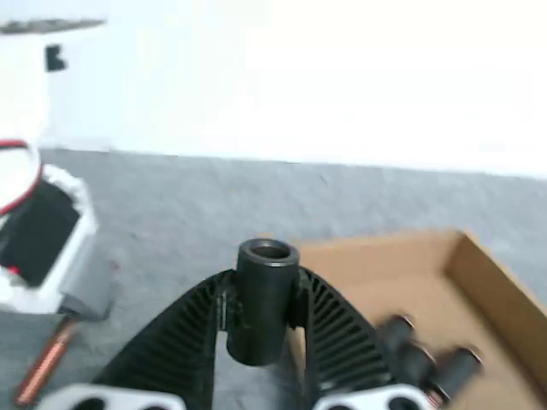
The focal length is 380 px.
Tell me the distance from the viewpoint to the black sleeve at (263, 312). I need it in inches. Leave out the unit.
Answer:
4.6
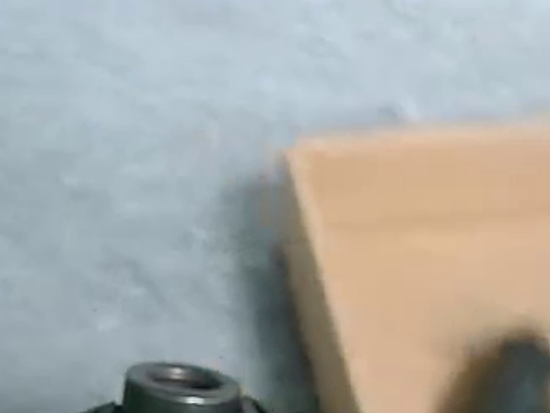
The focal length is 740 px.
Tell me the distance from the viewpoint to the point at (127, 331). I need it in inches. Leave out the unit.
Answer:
8.9
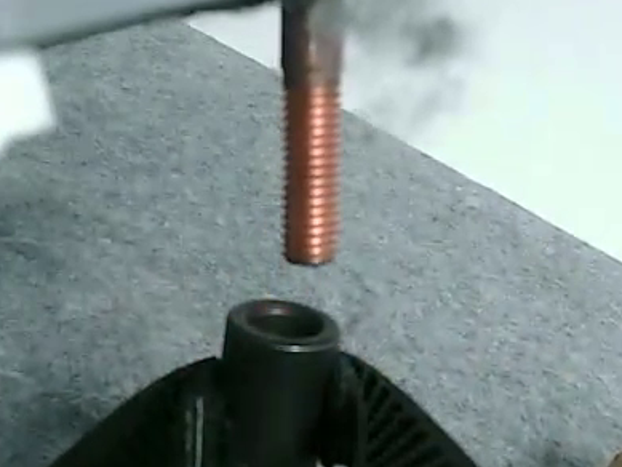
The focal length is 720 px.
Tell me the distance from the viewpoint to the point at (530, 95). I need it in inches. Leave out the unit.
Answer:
16.7
